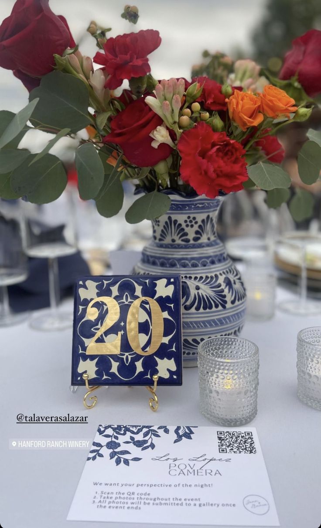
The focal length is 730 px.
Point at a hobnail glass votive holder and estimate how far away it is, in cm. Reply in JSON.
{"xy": [228, 379], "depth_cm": 66.9}
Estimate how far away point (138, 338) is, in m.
0.71
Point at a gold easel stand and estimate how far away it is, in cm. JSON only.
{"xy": [95, 387], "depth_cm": 71.7}
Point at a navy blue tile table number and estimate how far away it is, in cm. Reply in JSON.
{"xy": [127, 331], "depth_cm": 71.6}
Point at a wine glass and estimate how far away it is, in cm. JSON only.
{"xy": [50, 246], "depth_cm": 100.5}
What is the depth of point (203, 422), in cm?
68.9
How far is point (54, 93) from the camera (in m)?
0.69
